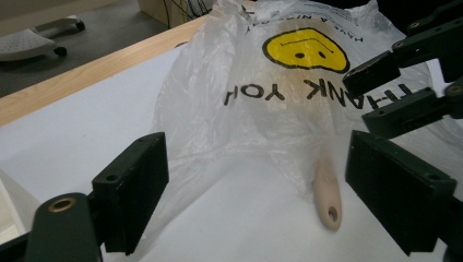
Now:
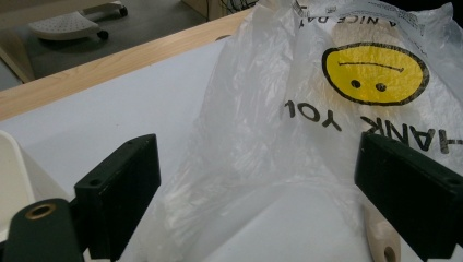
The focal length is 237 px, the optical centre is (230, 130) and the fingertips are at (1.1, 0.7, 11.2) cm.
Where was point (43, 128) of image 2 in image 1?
[8, 146]
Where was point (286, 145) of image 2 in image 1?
[234, 124]
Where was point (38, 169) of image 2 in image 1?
[15, 184]
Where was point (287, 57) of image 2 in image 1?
[230, 53]
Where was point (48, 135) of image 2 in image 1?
[15, 153]
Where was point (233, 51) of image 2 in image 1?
[188, 57]
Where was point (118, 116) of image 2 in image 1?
[84, 127]
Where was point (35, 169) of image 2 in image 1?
[12, 184]
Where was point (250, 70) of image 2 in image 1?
[200, 69]
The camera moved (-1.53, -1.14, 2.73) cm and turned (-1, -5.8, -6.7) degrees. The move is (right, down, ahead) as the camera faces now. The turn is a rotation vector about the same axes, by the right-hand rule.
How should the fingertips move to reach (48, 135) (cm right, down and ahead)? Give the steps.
In image 1: (15, 153)
Lens distortion: small
Without the rotation = (15, 153) rotated by (1, 5.8, 6.7) degrees = (54, 125)
Disparity in y = 125 − 135 = -10 px
Pixels from centre = 125 − 130 = -5 px
Depth = (focal length × move down − pixels from centre × move ahead) / disparity = (237 × (-1.14) − (-5) × 2.73) / (-10) = (-270.18 − (-13.65)) / (-10) = -256.53 / (-10) = 25.7 cm
Right of the camera ≈ -20.0 cm
Down from the camera ≈ 0.6 cm
Offset = (right, down, depth) − fingertips = (-20.0, 0.6, 25.7) − (1.1, 0.7, 11.2) = (-21.1, -0.1, 14.5) cm
Is that point where the fingertips would close? no
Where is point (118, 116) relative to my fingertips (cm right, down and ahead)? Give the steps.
In image 1: (84, 127)
Lens distortion: small
Without the rotation = (84, 127) rotated by (1, 5.8, 6.7) degrees = (117, 108)
Disparity in y = 108 − 116 = -8 px, too small to triangulate
Depth by eye ≈ 27.5 cm
Right of the camera = (x − centre x) × depth / focal length = (118 − 230) × 27.5 / 237 = -13.0 cm
Down from the camera = (y − centre y) × depth / focal length = (116 − 130) × 27.5 / 237 = -1.6 cm
Offset = (right, down, depth) − fingertips = (-13.0, -1.6, 27.5) − (1.1, 0.7, 11.2) = (-14.1, -2.3, 16.3) cm
Is that point where the fingertips would close? no
